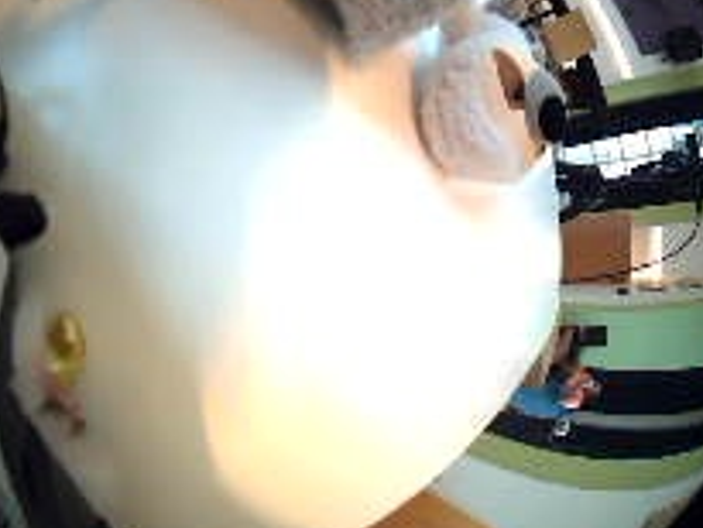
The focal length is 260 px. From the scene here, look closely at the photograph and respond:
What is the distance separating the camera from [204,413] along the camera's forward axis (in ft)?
0.289

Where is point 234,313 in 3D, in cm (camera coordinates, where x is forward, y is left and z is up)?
(9.3, 4.4, -2.0)

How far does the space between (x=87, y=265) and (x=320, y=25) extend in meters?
0.163

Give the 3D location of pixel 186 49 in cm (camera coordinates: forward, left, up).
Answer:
(6.9, 6.5, 8.7)

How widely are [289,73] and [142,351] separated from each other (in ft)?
0.441

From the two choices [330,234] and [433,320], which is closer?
[330,234]

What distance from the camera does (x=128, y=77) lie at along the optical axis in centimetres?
5.7

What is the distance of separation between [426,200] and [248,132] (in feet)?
0.405

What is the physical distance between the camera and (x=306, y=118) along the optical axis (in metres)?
0.107

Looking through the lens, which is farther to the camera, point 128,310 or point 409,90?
point 409,90

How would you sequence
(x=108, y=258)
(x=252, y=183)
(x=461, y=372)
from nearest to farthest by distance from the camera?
(x=108, y=258)
(x=252, y=183)
(x=461, y=372)

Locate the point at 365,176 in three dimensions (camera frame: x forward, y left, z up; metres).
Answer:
(0.133, -0.008, 0.046)

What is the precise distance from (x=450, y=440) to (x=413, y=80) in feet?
1.099

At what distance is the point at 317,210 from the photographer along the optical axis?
0.115m

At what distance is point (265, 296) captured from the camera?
102 mm

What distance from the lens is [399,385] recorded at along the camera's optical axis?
0.568 ft

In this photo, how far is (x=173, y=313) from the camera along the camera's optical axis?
78 millimetres

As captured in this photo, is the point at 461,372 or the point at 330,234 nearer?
the point at 330,234

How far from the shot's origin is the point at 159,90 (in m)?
0.065

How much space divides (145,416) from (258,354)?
54 mm

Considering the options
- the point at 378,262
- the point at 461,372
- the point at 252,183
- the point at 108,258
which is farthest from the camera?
the point at 461,372

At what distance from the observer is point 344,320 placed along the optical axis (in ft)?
0.436

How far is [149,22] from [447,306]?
0.255m
